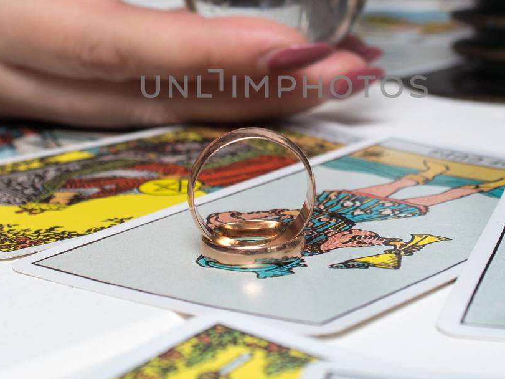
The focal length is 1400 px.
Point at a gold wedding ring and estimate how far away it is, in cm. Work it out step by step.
Pixel: (252, 231)
Endpoints: (250, 127), (252, 263)
Size in the image = √((252 - 250)² + (263 - 127)²) = 136 px
Real size ≈ 2.4 cm
Distance from the camera = focal length × real size / size in the image = 1400 × 2.4 / 136 = 24.7 cm
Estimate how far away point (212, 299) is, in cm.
23.3
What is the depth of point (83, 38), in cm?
32.5
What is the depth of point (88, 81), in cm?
33.4
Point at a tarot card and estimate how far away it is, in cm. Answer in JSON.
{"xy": [77, 187], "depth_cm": 28.7}
